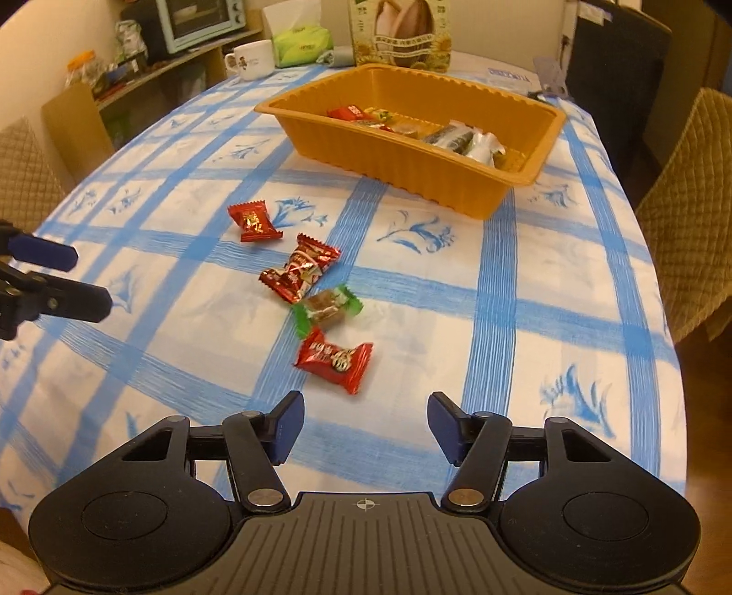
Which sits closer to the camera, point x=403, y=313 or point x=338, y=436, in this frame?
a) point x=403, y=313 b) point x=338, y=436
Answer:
b) point x=338, y=436
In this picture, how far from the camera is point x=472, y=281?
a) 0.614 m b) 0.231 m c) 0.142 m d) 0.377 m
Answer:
b) 0.231 m
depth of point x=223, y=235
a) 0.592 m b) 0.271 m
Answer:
b) 0.271 m
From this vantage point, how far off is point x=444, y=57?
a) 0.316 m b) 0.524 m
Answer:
b) 0.524 m
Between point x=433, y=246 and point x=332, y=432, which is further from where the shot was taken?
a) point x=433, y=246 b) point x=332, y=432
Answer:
a) point x=433, y=246
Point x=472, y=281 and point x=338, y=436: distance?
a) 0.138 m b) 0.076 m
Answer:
a) 0.138 m
